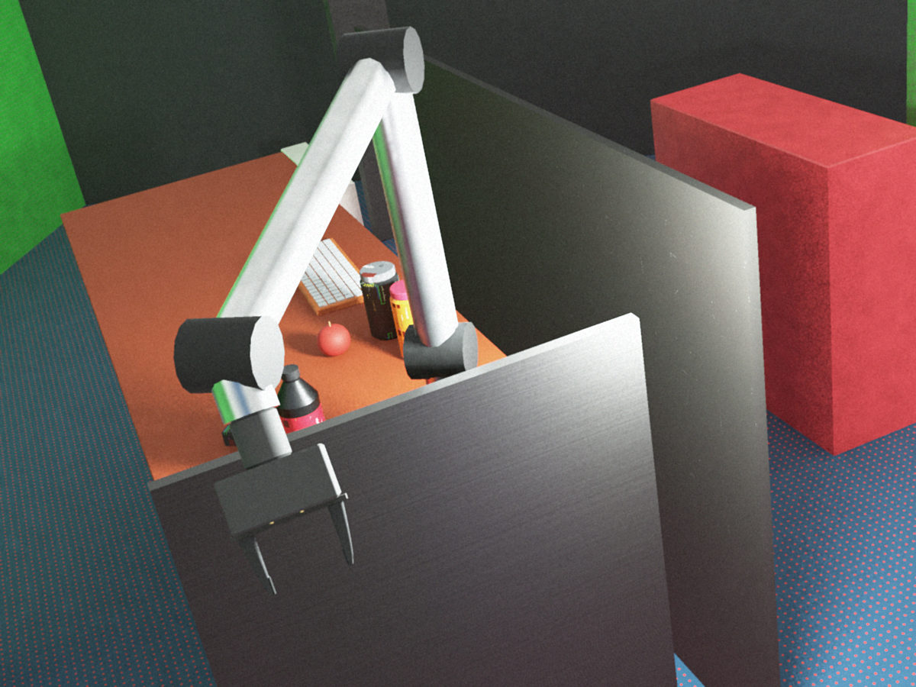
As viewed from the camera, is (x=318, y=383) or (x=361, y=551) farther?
(x=318, y=383)

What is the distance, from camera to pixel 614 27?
5150 mm

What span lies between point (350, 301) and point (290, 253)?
1.04m

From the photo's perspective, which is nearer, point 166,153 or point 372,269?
point 372,269

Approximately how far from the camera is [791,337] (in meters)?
3.15

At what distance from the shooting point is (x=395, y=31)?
1505 millimetres

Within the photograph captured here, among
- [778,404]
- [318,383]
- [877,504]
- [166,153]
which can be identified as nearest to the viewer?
[318,383]

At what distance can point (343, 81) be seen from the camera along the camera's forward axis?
1496 mm

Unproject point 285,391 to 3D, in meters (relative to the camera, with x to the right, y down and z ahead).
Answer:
(-0.263, 0.073, 1.817)

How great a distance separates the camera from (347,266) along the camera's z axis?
253.5 centimetres

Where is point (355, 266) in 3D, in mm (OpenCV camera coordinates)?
(-219, -163, 2532)

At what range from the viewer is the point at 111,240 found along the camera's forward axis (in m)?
2.98

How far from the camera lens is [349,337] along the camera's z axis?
2197mm

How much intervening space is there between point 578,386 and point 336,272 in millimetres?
1057

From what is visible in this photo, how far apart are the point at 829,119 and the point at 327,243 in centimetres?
135.0

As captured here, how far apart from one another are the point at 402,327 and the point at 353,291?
13.32 inches

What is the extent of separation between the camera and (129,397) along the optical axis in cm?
219.8
